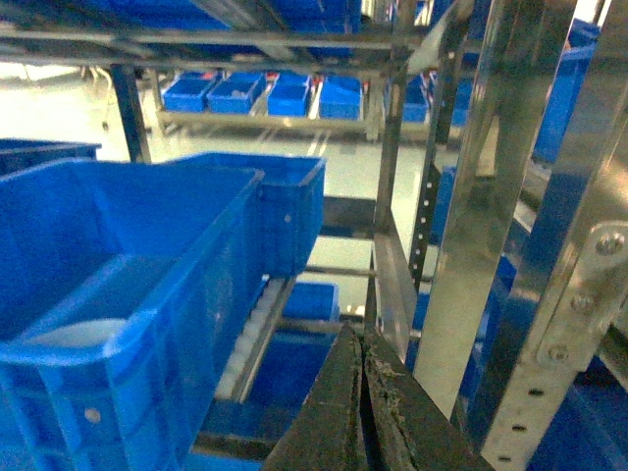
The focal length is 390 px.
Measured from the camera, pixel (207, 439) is 376 mm away.
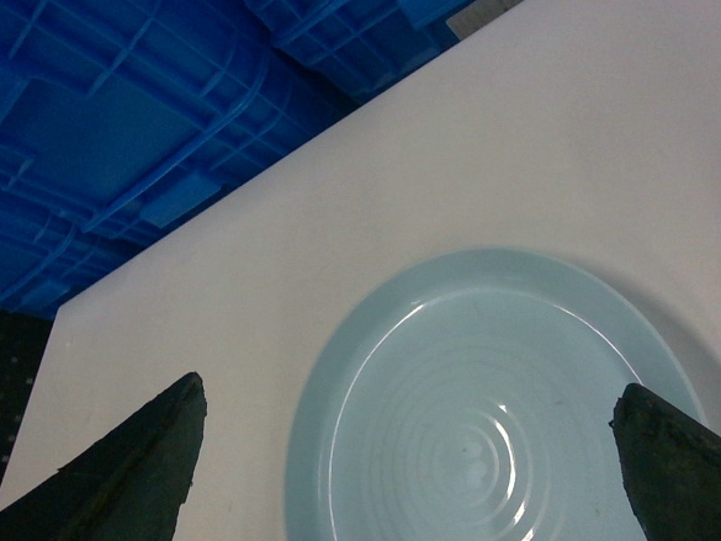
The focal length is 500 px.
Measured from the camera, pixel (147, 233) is 529 mm away.
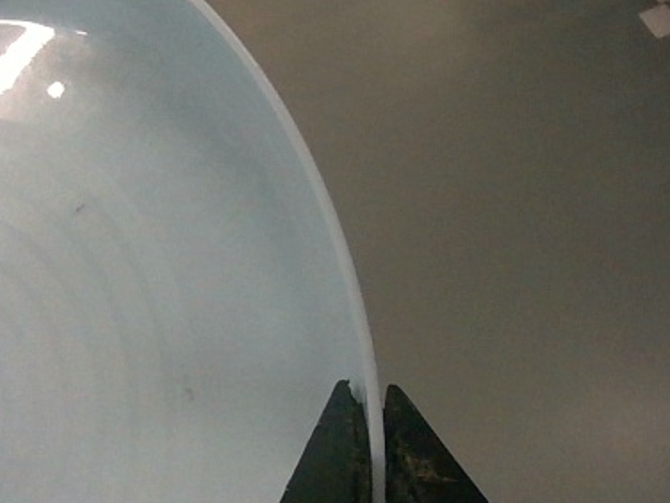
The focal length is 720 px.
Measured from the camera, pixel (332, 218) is 90 mm away.
